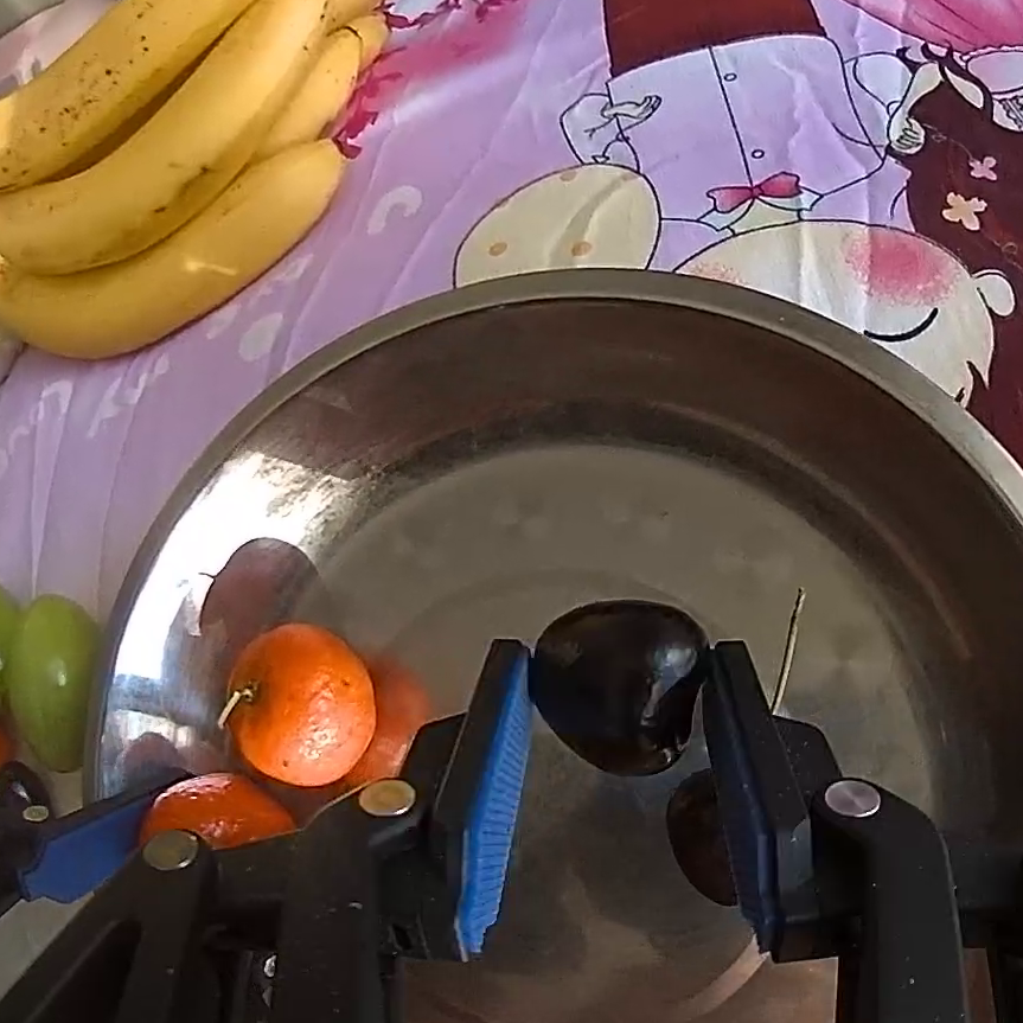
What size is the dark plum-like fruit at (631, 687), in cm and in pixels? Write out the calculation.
Physical size ≈ 2.6 cm
Endpoints: (531, 660), (695, 705)
Size in the image = √((695 − 531)² + (705 − 660)²) = 170 px
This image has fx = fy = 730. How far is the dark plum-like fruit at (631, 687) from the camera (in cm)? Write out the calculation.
Depth = focal length × physical size / size in the image = 730 × 2.6 / 170 = 11.2 cm
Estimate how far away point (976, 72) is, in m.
0.196
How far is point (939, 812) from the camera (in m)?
0.127
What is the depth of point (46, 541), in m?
0.207
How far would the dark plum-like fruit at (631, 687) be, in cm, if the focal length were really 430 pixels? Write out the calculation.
Depth = focal length × physical size / size in the image = 430 × 2.6 / 170 = 6.6 cm
